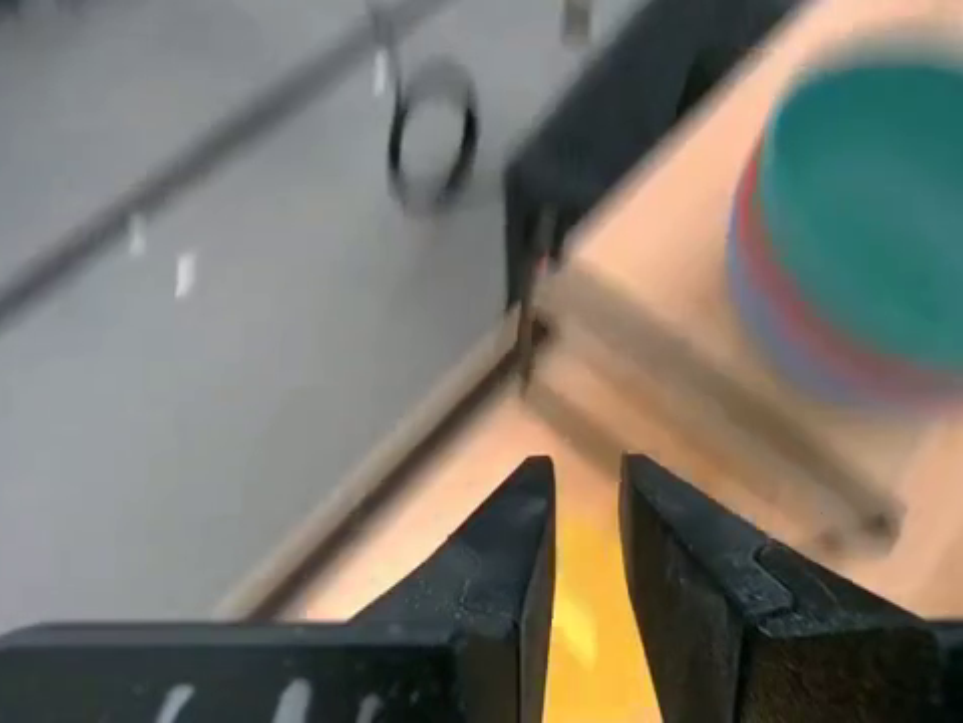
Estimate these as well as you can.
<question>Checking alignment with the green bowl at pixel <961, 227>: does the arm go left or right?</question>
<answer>Right</answer>
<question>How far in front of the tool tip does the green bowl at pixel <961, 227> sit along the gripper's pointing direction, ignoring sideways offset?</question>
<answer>18.3 cm</answer>
